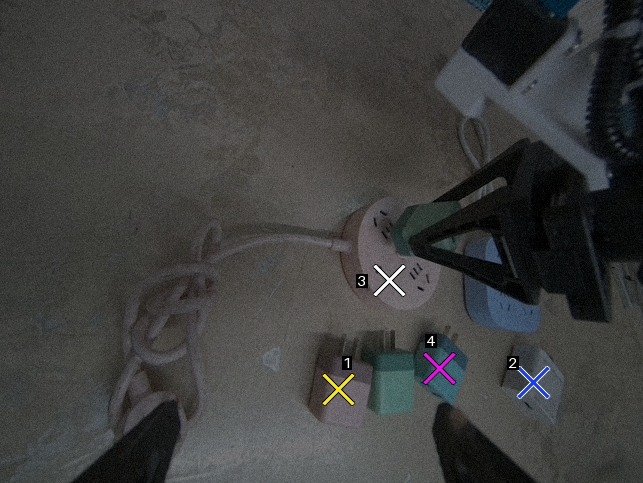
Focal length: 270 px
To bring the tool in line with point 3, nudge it right.
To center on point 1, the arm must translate right.
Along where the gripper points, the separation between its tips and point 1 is 73 mm.
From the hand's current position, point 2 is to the right.
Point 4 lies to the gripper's right.
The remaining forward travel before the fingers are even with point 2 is 132 mm.
